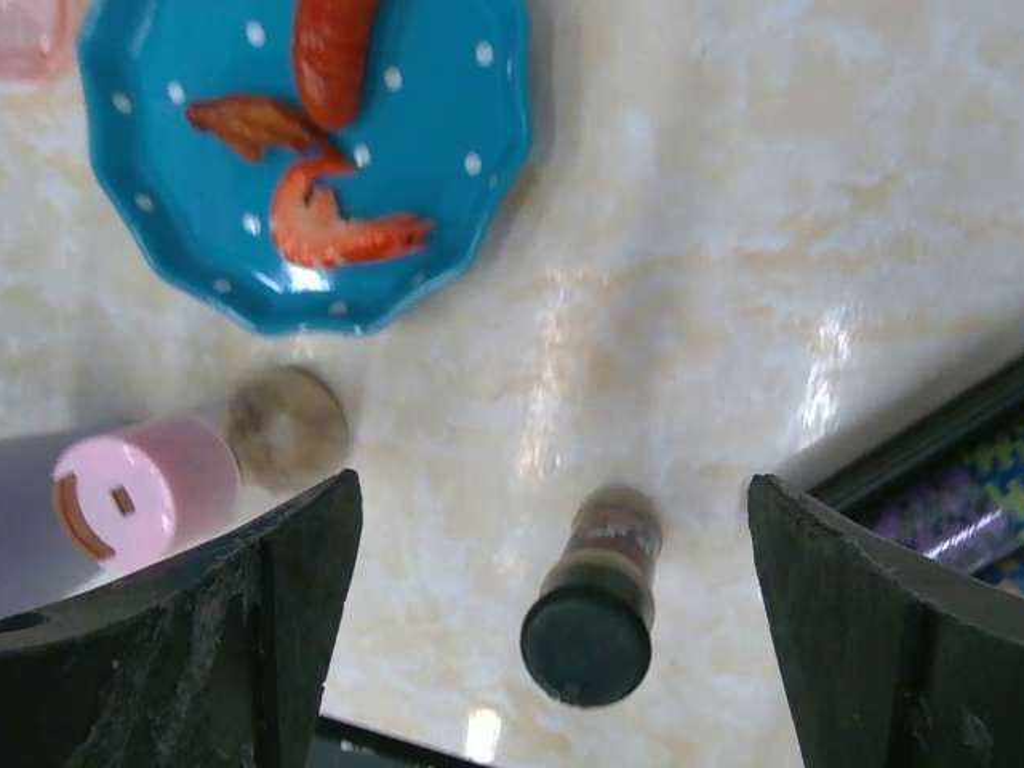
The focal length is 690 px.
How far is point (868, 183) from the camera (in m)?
0.273
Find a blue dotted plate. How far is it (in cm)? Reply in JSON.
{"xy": [168, 52], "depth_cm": 29.7}
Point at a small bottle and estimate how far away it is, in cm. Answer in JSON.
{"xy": [592, 615], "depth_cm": 20.8}
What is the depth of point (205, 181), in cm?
30.5
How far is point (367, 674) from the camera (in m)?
0.347
